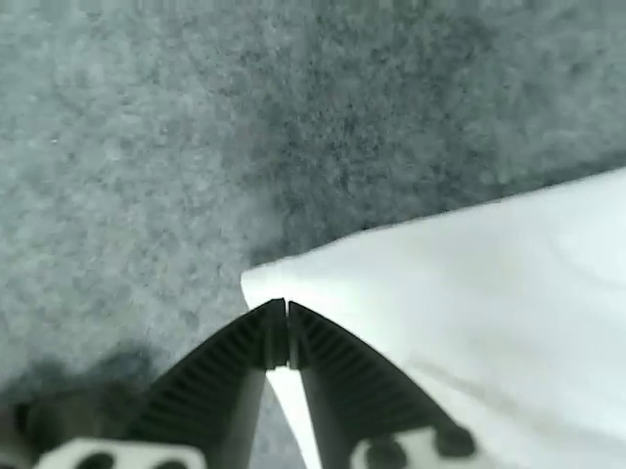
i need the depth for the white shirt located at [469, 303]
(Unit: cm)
About 15.5 centimeters

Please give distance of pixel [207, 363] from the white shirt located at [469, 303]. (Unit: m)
About 0.096 meters

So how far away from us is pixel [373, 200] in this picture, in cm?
About 14.9 centimeters

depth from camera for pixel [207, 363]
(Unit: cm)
About 10.0 centimeters

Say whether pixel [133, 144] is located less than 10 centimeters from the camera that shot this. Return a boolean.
False

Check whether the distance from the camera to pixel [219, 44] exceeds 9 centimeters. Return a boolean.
True

